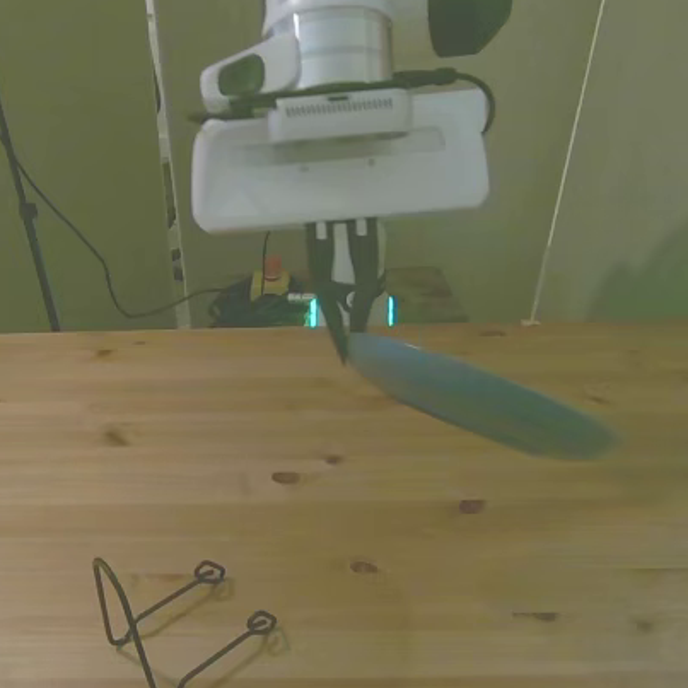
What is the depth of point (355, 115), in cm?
43.6
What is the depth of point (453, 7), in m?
0.48
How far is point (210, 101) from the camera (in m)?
0.44
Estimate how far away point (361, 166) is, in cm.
44.5
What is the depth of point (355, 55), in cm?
41.6
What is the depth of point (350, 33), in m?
0.41
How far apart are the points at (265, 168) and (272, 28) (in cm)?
8.7
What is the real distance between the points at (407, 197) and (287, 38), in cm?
12.6
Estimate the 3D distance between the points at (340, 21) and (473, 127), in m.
0.11
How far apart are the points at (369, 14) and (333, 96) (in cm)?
5.2
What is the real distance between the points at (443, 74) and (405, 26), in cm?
7.2
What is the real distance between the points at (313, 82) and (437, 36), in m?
0.14
